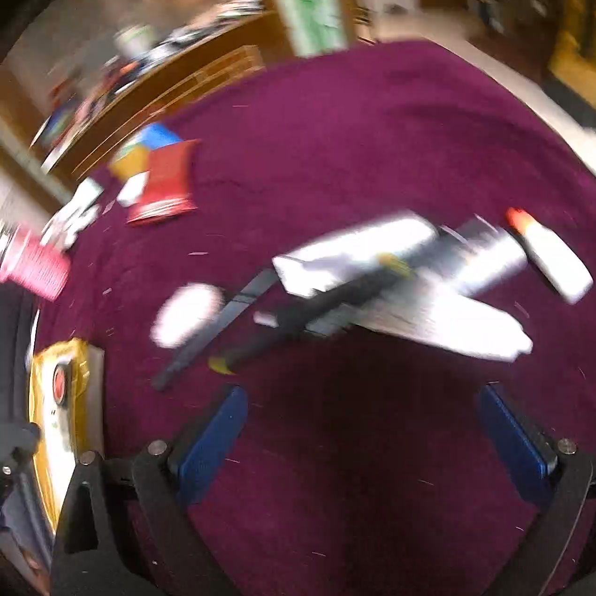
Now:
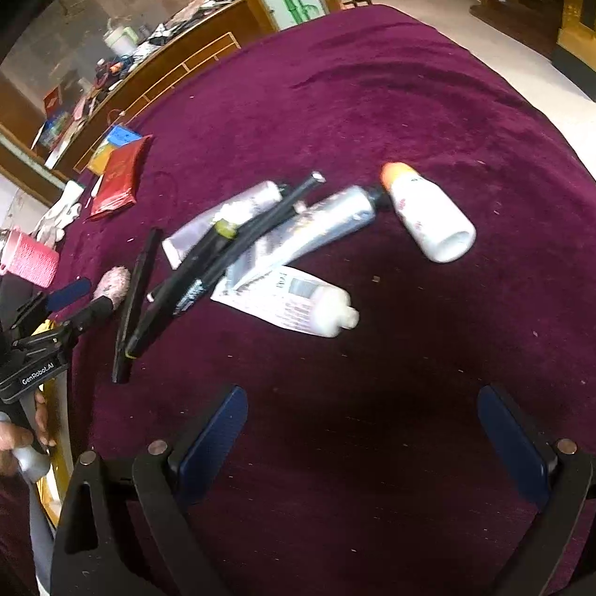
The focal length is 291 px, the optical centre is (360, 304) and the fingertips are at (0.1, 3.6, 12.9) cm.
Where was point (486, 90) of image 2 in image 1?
[554, 146]
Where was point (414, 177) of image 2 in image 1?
[542, 228]
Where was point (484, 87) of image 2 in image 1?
[550, 142]
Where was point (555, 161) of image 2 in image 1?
out of view
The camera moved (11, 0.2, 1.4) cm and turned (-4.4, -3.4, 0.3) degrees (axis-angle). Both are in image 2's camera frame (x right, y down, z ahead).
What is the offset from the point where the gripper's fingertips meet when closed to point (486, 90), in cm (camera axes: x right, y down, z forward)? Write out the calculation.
Same point in image 1: (554, 146)
Lens distortion: too large to triangulate
Depth by eye ≈ 17.3 cm
Right of the camera ≈ 10.3 cm
Down from the camera ≈ -17.5 cm
From the fingertips = (right, down, depth) − fingertips = (10.3, -17.5, 17.3) − (0.1, 3.6, 12.9) = (10.2, -21.1, 4.4) cm
Is that point where the fingertips would close? no
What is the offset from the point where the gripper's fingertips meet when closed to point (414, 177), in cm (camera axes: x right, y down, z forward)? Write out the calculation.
Same point in image 1: (542, 228)
Lens distortion: too large to triangulate
Depth by eye ≈ 14.6 cm
Right of the camera ≈ 2.9 cm
Down from the camera ≈ -6.9 cm
From the fingertips = (right, down, depth) − fingertips = (2.9, -6.9, 14.6) − (0.1, 3.6, 12.9) = (2.8, -10.5, 1.7) cm
Is that point where the fingertips would close? no
